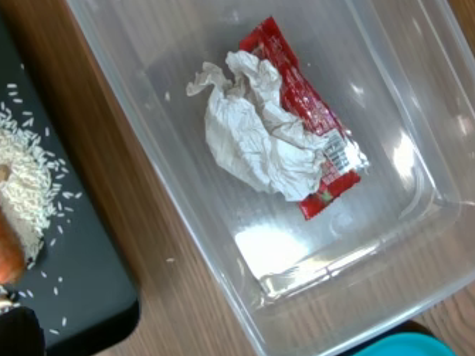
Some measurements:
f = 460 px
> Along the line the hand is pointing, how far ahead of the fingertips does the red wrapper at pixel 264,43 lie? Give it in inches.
approx. 9.4 inches
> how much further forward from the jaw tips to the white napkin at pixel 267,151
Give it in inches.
approx. 7.9 inches
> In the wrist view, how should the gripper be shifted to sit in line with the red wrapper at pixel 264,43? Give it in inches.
right 0.0 inches, then up 0.6 inches
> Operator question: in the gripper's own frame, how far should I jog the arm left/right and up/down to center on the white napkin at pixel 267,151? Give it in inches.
right 0.1 inches, then down 1.8 inches
